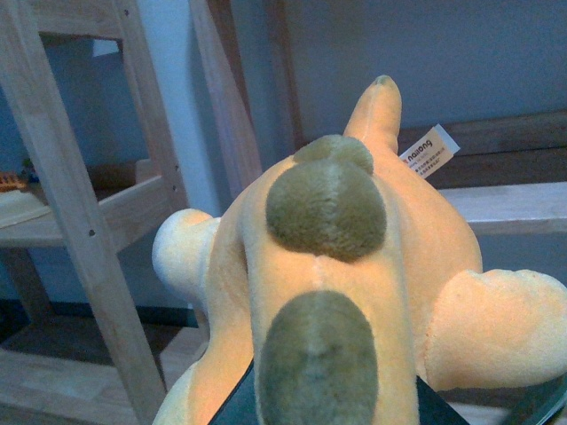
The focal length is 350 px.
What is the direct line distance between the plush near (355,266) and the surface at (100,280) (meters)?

The distance is about 0.548 m.

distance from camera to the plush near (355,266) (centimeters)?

That's 6.5 cm.

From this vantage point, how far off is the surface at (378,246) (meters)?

Close to 0.068 m.

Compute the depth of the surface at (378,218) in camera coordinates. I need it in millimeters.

Roughly 67 mm from the viewpoint.

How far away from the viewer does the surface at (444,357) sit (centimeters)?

11.4 cm, roughly.

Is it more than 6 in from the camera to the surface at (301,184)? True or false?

false

